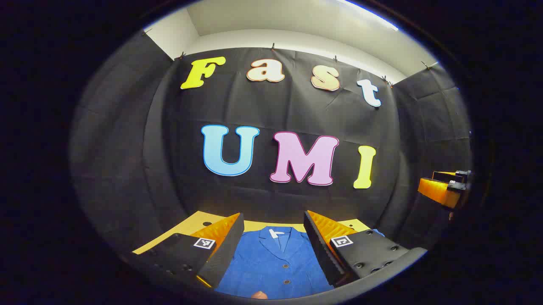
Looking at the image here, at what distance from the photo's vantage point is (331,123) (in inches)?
27.61

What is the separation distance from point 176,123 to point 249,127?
19.95 inches

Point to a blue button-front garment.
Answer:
(271, 263)

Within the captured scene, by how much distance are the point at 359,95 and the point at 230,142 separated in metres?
0.92

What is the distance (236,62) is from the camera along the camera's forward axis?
2.258 feet

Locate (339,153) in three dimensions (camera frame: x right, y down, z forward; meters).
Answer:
(0.388, -0.016, 0.704)

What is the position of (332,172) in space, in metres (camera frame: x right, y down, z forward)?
(0.347, 0.104, 0.708)

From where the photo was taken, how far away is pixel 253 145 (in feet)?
2.38

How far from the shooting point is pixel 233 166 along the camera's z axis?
732 mm

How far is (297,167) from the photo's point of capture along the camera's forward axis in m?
0.72

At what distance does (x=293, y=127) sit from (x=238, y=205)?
0.61 m

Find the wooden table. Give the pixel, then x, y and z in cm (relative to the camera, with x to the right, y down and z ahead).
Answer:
[191,222], at (-47.1, 44.3, 61.4)

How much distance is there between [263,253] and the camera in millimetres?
449

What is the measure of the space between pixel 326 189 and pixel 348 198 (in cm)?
17.0

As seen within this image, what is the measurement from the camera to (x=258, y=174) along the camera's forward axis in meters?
0.74

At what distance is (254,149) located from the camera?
728 millimetres
